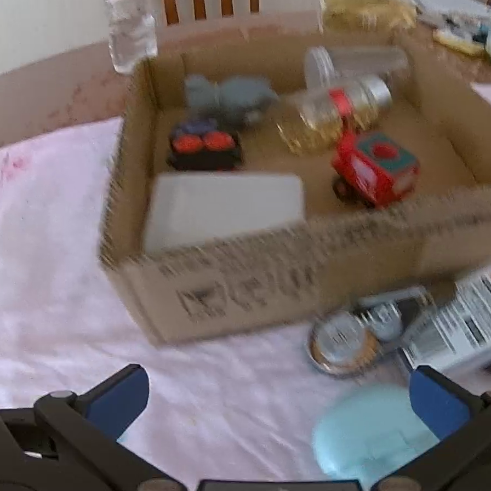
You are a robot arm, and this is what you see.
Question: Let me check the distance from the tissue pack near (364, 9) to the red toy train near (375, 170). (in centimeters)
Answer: About 38 cm apart.

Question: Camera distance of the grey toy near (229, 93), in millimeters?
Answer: That's 295 mm.

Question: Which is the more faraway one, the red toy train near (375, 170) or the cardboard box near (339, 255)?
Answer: My answer is the red toy train.

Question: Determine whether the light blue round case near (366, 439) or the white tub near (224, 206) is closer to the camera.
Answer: The light blue round case is closest.

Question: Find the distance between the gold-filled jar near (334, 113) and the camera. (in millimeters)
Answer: Roughly 278 mm.

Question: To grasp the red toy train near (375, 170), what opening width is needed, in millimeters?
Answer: 54 mm wide.

